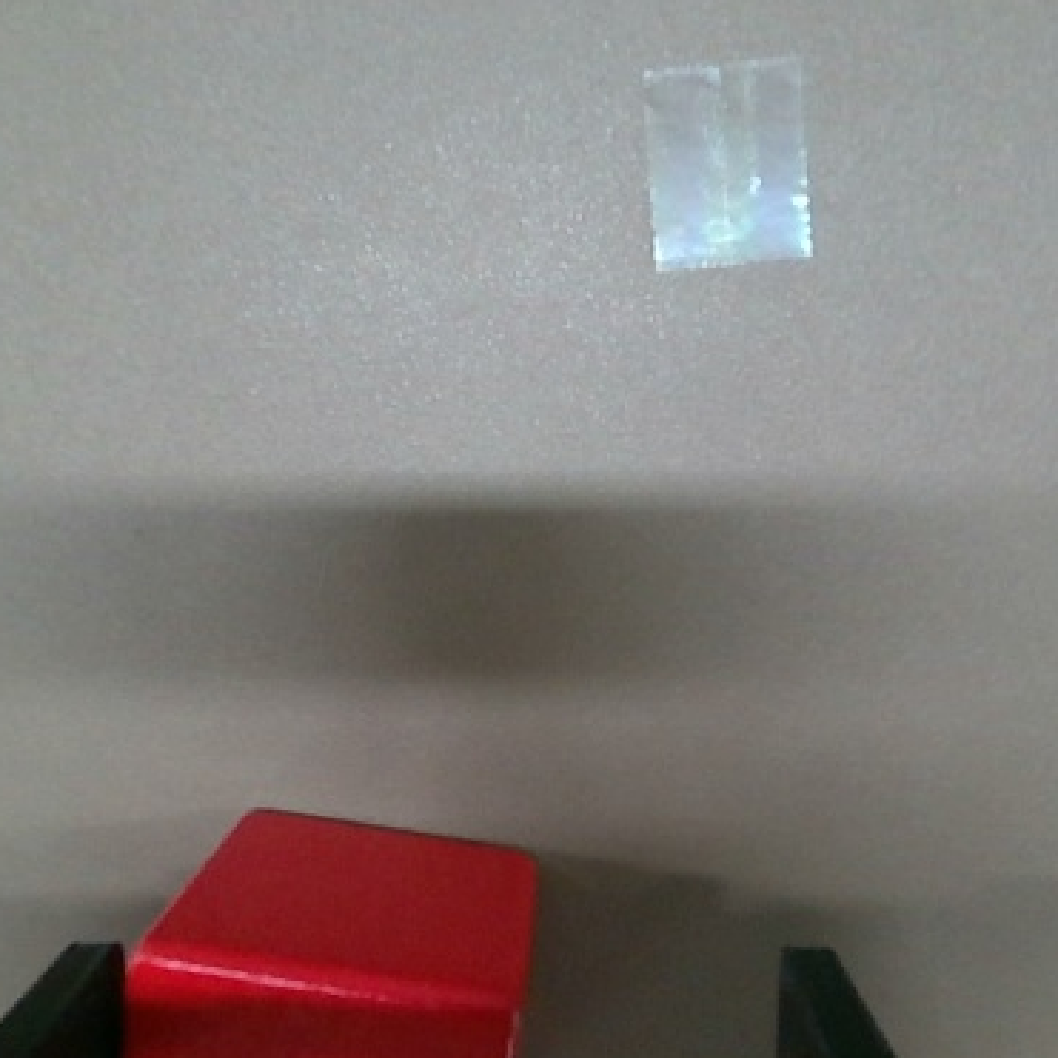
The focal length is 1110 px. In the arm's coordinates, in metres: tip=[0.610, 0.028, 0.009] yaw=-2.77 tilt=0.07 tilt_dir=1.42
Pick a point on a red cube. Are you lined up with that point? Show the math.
Red cube: pixel (337, 1022)
Spot straight below the gripper: (455, 971)
Gap right in the picture: about -0.012 m
Gap up in the picture: about 0.008 m (measured in the arm's xy plane; from this camera angle, the point appears below the landing spot)
Picture right, in the arm's axes = (cos(yaw), sin(yaw)) = (cos(-2.77), sin(-2.77)) = (-0.932, -0.363)
Picture up, in the arm's axes = (-sin(yaw), cos(yaw)) = (0.363, -0.932)
Move = gap right * picture right + gap up * picture up = -0.012 * (-0.932, -0.363) + 0.008 * (0.363, -0.932) = (0.014, -0.003) m
Target = tip + move = (0.610, 0.028) + (0.014, -0.003) = (0.624, 0.025) m
Distance to move = sqrt(0.014^2 + (-0.003)^2) = 0.014 m
Lined up (within 0.02 m)? 0.014 < 0.02, so yes
